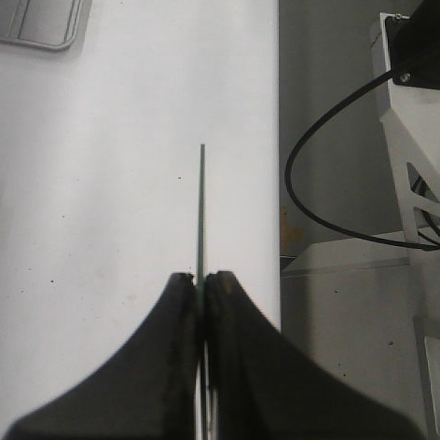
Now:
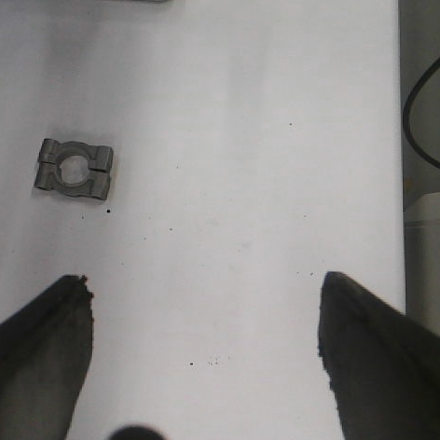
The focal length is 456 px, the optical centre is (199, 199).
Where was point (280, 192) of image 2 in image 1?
[166, 244]
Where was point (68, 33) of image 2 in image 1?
out of view
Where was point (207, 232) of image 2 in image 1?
[91, 284]
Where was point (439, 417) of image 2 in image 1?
on the gripper
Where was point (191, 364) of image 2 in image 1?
hidden
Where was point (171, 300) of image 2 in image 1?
[47, 358]
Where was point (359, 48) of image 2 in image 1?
[243, 112]
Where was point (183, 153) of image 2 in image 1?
[70, 202]
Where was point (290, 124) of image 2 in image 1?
[179, 178]
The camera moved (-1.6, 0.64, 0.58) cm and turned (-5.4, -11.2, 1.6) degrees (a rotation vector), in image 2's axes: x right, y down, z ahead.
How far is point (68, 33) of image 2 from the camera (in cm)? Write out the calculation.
In image 1: out of view, so can't triangulate
Depth by eye ≈ 38.0 cm
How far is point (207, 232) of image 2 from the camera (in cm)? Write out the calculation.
In image 1: (91, 284)
Lens distortion: small
Without the rotation = (91, 284) rotated by (5.4, 11.2, -1.6) degrees = (185, 240)
Shift in x = 185 − 207 = -22 px
Pixels from centre = 185 − 199 = -14 px
Depth = (focal length × move right − pixels from centre × move ahead) / shift = (456 × (-1.6) − (-14) × 0.58) / (-22) = (-729.6 − (-8.12)) / (-22) = -721.48 / (-22) = 32.8 cm
